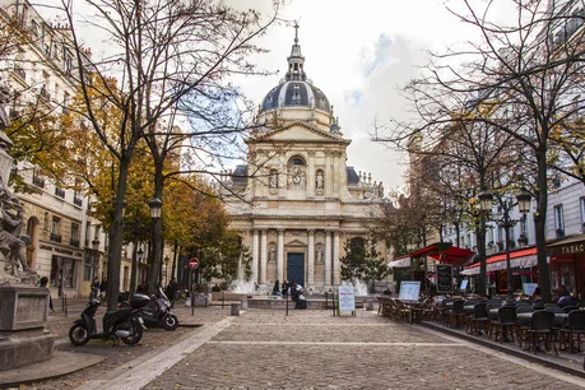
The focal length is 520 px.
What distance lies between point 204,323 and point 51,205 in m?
19.5

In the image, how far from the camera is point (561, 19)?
1013 cm

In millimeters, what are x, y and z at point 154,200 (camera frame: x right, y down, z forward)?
(-4268, 178, 16066)

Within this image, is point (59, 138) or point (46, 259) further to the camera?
point (46, 259)

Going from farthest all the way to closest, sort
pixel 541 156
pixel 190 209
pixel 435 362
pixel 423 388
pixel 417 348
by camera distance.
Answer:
pixel 190 209
pixel 541 156
pixel 417 348
pixel 435 362
pixel 423 388

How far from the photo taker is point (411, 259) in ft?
77.2

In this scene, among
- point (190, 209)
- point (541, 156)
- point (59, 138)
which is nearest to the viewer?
point (541, 156)

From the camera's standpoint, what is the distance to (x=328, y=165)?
62.9 meters

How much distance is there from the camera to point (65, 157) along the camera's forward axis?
1901cm

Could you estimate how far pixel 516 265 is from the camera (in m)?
20.3

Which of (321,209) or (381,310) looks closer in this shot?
(381,310)

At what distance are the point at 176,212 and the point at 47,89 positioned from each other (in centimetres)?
1100

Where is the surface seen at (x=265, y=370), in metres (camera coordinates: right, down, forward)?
(-0.43, 2.82, 8.35)

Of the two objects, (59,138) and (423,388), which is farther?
(59,138)

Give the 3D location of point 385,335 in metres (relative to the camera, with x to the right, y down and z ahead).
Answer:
(2.58, 3.93, 14.63)

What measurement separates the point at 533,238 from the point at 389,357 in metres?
29.2

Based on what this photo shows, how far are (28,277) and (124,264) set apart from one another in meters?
42.8

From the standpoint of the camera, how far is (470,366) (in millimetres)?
9259

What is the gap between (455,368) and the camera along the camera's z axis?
8.92m

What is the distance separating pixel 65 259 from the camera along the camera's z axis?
1387 inches

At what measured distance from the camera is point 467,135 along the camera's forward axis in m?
20.3

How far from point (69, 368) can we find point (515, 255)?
761 inches

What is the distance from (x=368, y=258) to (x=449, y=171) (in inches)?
1016
